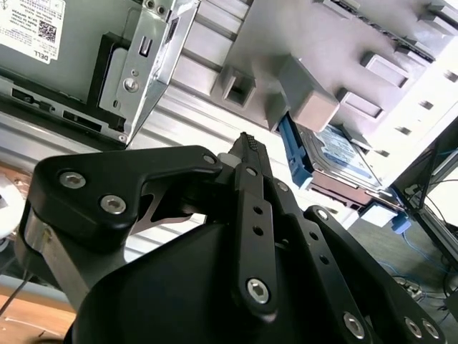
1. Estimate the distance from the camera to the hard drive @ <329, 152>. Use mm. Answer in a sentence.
It's roughly 277 mm from the lens.
